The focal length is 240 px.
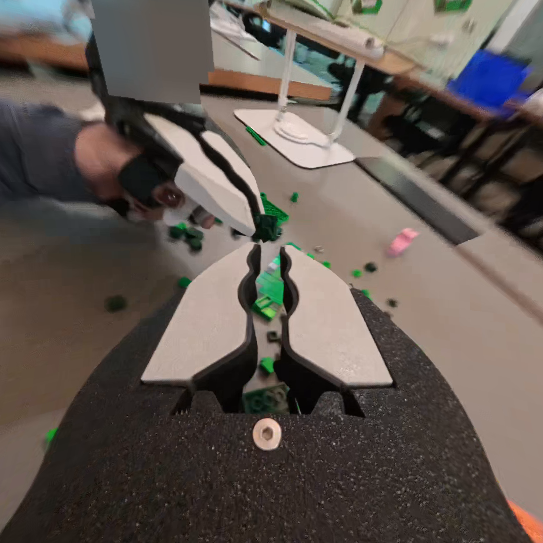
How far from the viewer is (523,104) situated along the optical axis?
1126mm

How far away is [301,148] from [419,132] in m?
1.96

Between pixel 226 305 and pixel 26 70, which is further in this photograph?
pixel 26 70

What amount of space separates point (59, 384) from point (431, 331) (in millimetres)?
309

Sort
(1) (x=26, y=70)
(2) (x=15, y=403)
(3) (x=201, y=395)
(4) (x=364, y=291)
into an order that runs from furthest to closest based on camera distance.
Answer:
(1) (x=26, y=70) → (4) (x=364, y=291) → (2) (x=15, y=403) → (3) (x=201, y=395)

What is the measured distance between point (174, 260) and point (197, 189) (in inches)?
4.05

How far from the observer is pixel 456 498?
43 mm

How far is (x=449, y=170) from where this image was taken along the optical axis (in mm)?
1675

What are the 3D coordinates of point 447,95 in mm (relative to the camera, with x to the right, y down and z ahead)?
(954, -960, 1313)

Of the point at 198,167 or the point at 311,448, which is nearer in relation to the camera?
the point at 311,448

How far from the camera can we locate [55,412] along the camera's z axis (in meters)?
0.14

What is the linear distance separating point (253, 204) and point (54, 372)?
159mm

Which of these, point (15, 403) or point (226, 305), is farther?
point (15, 403)

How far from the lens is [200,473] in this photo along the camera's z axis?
45 millimetres

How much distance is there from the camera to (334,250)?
29.4 cm

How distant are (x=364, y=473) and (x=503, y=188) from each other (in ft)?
13.86

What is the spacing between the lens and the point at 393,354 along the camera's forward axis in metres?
0.07

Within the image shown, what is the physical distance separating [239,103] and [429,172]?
2.95 meters

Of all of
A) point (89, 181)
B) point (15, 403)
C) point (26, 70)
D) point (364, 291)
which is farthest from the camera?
point (26, 70)

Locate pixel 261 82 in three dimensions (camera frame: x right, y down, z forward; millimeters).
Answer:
(-24, -440, 556)

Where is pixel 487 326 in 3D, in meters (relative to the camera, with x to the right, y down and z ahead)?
(0.244, 0.061, 0.280)

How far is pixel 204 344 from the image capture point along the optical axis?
0.07 metres

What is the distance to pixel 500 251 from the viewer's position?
1.317 feet
